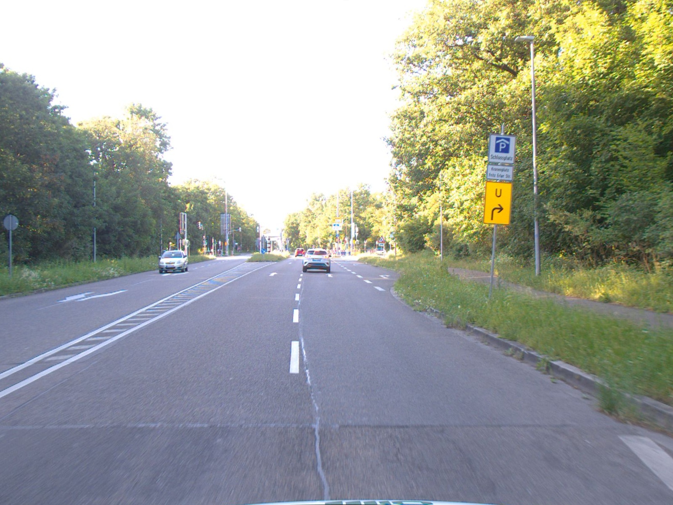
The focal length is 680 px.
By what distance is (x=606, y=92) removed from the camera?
2339 cm

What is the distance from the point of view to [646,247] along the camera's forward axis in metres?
20.1

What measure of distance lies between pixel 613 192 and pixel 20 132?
38.1m

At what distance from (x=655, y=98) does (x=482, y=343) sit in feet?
46.0

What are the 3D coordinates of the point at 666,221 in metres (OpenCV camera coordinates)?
(8.19, -0.72, 16.78)

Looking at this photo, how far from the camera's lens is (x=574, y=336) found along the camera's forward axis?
9257 millimetres

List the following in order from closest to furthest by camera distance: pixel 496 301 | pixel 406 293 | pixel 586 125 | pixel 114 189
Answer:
1. pixel 496 301
2. pixel 406 293
3. pixel 586 125
4. pixel 114 189

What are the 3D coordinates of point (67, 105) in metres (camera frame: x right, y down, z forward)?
(-21.24, -11.07, 53.81)

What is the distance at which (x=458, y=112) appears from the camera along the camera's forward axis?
3173 centimetres

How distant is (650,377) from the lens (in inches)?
272

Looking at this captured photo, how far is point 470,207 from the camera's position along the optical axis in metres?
46.9

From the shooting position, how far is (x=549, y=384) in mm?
7990

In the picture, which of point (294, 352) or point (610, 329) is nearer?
point (610, 329)

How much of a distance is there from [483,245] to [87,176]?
101 feet

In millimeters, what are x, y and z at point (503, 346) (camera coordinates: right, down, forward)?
(2743, 1484, 11157)

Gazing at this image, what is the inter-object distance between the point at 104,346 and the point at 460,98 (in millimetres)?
26069

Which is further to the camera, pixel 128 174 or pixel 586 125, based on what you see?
pixel 128 174

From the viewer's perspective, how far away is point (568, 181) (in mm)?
23114

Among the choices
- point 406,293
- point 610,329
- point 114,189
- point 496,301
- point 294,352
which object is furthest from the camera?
point 114,189

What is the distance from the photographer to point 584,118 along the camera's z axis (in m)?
24.6

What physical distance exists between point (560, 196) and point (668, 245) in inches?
338

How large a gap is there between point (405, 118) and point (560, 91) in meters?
12.4

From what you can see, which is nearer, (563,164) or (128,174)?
(563,164)
